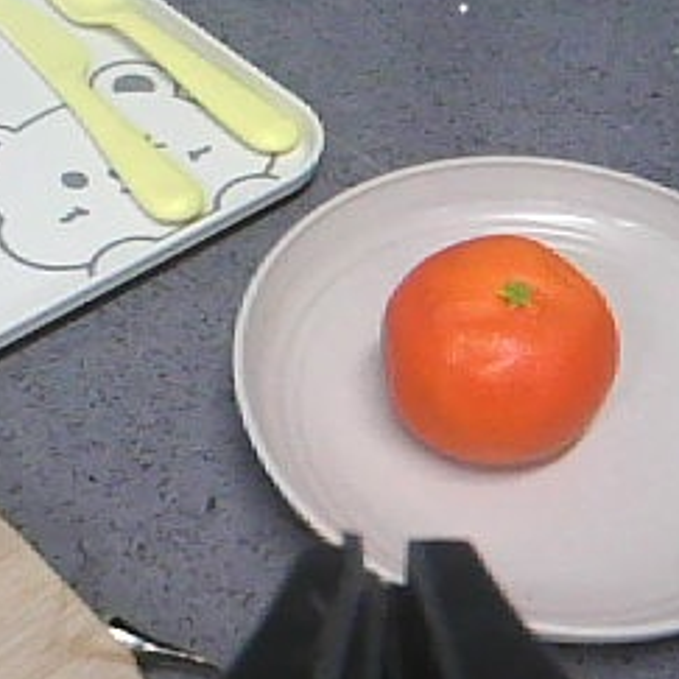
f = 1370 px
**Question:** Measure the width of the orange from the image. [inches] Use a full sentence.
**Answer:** The real-world width of the orange is close to 2.8in.

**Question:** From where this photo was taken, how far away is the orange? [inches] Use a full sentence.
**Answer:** The orange has a depth from the camera of 15.5in.

